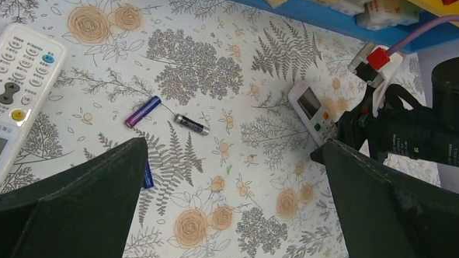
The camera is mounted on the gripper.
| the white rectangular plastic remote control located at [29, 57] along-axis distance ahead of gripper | 11cm. |
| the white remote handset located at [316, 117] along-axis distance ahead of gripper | 20cm. |
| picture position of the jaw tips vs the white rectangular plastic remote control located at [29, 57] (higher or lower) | Lower. |
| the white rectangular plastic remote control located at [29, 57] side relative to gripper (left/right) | Left. |
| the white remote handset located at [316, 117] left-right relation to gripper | Right. |
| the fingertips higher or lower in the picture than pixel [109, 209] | Higher. |
